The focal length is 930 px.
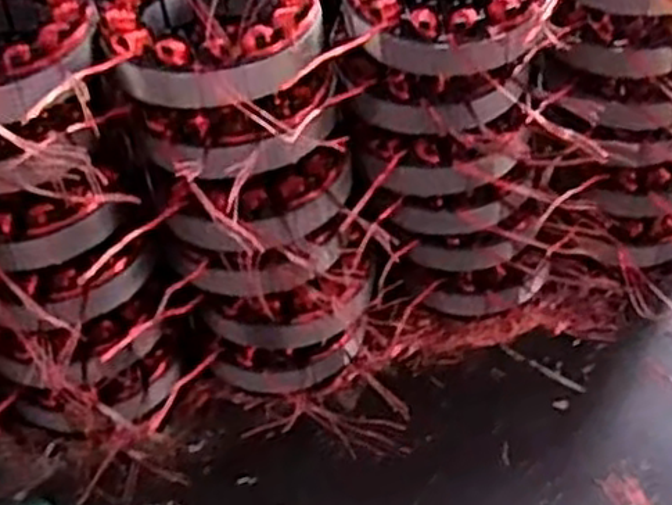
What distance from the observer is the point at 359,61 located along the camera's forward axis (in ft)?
1.282

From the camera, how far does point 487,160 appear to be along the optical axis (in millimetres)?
410

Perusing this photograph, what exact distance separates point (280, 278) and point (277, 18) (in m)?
0.117

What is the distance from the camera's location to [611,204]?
47.2 centimetres

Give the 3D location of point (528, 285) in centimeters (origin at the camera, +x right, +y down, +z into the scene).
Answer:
(9.9, 1.7, 47.1)

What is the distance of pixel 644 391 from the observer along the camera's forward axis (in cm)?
45.6

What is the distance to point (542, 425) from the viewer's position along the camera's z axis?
0.448m

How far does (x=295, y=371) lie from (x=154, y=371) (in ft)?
0.222

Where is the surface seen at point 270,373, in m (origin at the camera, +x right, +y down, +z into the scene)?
(-0.030, 0.058, 0.450)

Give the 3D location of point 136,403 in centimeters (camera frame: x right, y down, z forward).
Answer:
(-9.1, 6.9, 43.9)

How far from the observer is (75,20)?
14.51 inches

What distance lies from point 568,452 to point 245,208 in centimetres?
19.3

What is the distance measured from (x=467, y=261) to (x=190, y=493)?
0.172 metres

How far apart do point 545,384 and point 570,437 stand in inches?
1.24

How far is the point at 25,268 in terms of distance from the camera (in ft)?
1.292

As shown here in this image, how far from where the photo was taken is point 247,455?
446 millimetres

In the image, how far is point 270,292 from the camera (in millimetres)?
424

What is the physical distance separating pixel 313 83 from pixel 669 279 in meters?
0.237
